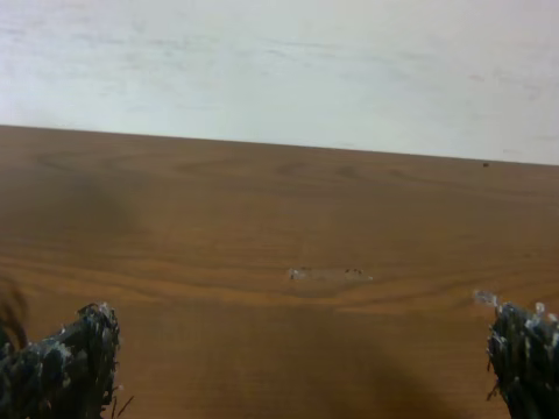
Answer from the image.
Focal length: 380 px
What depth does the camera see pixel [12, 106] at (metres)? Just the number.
0.600
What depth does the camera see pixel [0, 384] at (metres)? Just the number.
0.063
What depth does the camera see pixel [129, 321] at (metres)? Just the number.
0.301
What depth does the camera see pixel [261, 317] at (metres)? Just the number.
0.311
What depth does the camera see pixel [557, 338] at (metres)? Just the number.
0.071
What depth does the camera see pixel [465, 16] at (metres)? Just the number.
0.508
